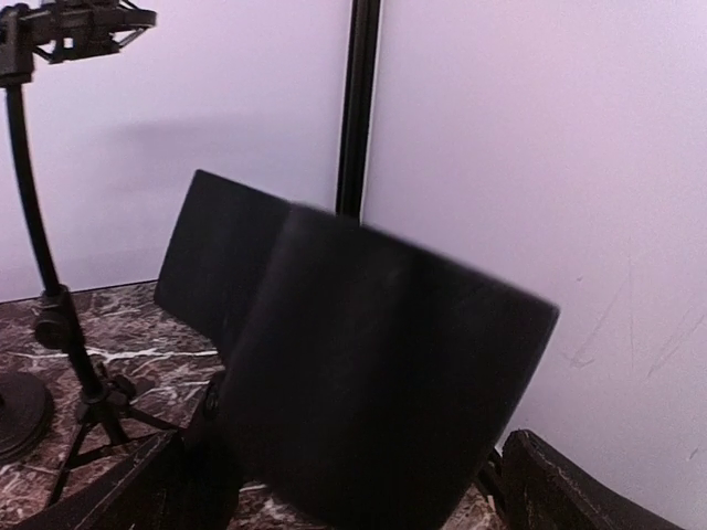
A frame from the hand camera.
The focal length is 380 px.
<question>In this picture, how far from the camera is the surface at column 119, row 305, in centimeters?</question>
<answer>Roughly 42.0 cm</answer>
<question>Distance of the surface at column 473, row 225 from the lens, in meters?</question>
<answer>Roughly 0.350 m</answer>
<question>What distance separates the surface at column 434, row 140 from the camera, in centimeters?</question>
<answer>Roughly 38.6 cm</answer>
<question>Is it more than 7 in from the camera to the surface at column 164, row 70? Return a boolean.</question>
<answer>True</answer>
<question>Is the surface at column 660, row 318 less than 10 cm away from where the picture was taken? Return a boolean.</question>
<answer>False</answer>
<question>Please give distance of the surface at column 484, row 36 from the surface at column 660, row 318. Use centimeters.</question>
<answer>Roughly 27.5 cm</answer>
